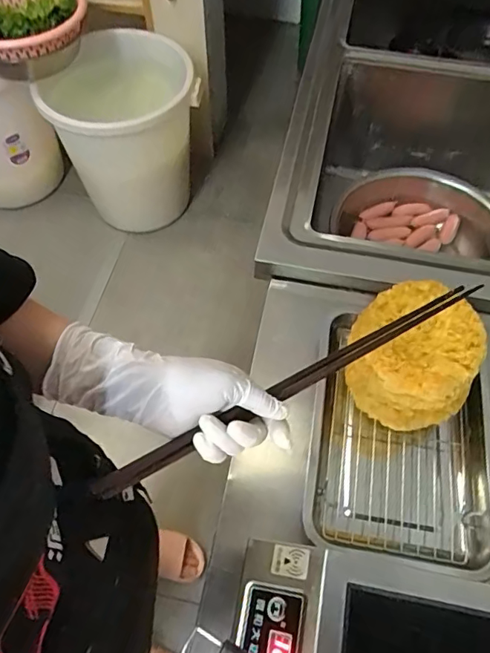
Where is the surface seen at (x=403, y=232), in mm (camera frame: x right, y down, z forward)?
(343, -203, 1058)

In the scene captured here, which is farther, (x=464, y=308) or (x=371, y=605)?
(x=371, y=605)

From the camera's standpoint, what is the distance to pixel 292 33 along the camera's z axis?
2.465m

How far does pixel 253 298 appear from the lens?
1.688 metres

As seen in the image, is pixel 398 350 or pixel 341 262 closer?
pixel 398 350

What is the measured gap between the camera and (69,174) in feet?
5.612

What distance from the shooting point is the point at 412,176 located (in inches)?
43.46

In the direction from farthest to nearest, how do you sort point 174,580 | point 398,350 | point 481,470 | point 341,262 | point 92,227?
point 92,227, point 174,580, point 341,262, point 481,470, point 398,350

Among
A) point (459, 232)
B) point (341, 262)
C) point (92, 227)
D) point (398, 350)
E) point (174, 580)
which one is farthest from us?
point (92, 227)

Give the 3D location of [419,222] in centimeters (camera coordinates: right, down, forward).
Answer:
(38.1, -22.8, 107.0)

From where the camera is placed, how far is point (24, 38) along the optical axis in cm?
124.9

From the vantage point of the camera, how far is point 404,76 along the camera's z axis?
1.027 metres

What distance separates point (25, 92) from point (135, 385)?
1376 millimetres

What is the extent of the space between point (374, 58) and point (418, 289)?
0.704 m

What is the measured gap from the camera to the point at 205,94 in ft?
5.268

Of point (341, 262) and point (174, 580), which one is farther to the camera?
point (174, 580)

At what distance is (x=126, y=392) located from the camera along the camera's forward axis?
0.368m

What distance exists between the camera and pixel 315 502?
56.1 cm

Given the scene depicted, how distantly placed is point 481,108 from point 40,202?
143.4 centimetres

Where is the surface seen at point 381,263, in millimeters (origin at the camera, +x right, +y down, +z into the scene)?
(198, -92, 712)

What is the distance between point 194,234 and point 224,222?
11.2cm

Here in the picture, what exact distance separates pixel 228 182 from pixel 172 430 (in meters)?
1.440

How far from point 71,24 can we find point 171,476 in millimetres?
1244
